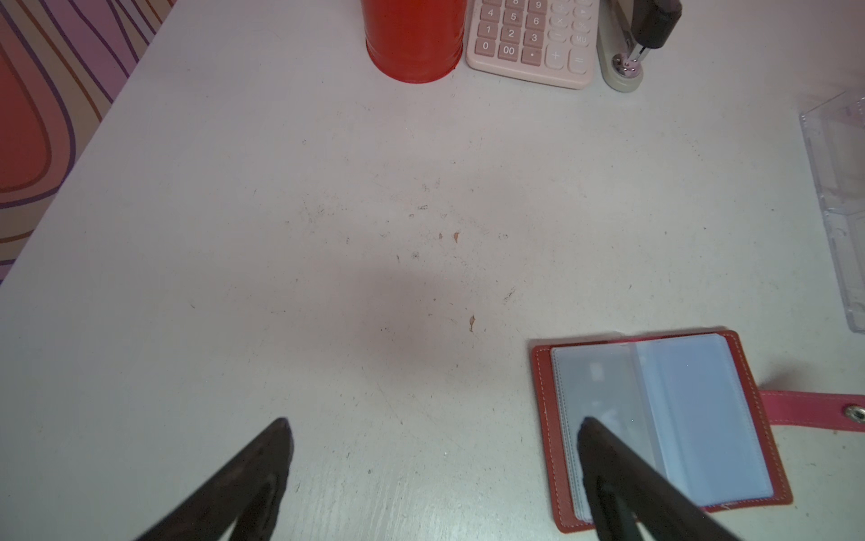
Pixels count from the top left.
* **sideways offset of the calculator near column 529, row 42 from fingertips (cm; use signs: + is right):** 8.6
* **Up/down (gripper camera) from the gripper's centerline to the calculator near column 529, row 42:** up
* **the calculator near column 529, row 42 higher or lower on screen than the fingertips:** higher
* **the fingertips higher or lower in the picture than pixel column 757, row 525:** higher
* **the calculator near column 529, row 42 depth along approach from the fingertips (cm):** 26.8
